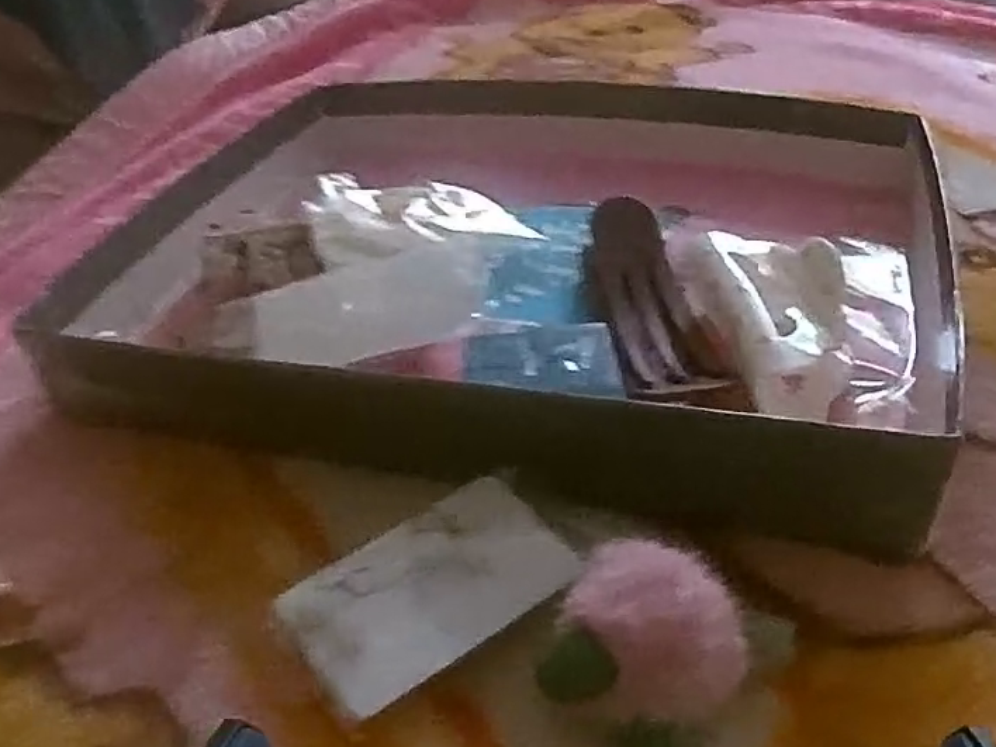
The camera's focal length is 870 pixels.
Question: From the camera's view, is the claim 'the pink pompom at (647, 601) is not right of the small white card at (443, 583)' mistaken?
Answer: yes

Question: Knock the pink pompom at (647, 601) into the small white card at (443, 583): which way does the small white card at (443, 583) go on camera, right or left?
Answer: left

